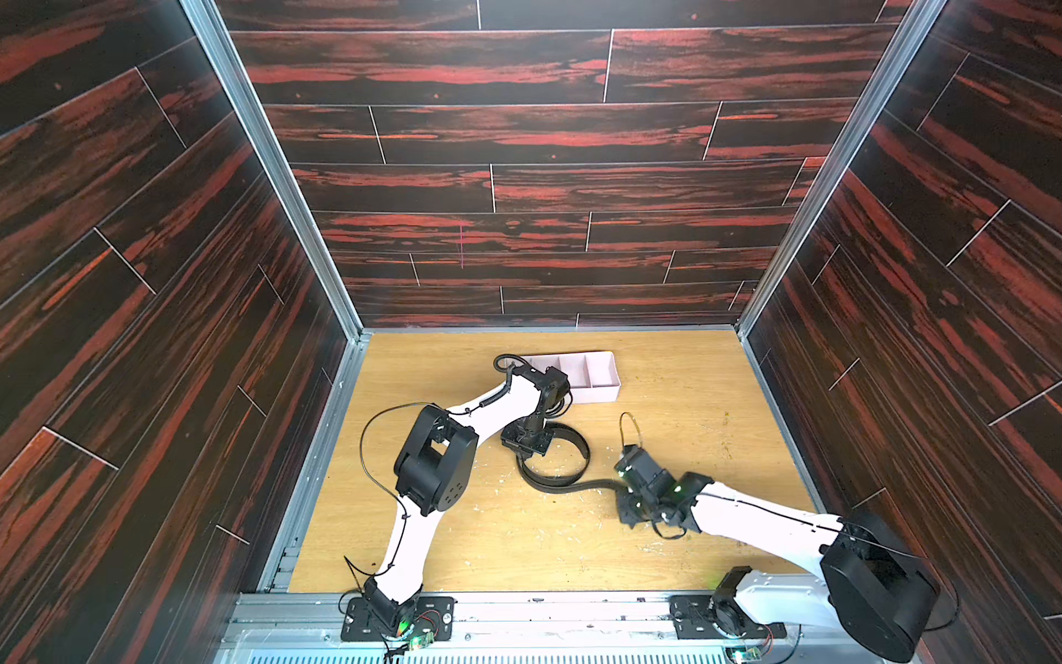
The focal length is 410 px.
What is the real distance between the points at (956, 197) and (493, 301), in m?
0.94
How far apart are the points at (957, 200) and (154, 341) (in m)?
1.24
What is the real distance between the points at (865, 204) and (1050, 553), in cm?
63.0
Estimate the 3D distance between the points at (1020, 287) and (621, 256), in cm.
67.2
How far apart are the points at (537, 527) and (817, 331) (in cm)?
77.8
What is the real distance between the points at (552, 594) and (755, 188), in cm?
97.1
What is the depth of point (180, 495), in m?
0.65
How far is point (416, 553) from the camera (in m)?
0.62
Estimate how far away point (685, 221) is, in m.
0.97
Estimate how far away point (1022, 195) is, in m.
0.55
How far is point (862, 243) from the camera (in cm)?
81.2
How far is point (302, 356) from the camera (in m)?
0.99
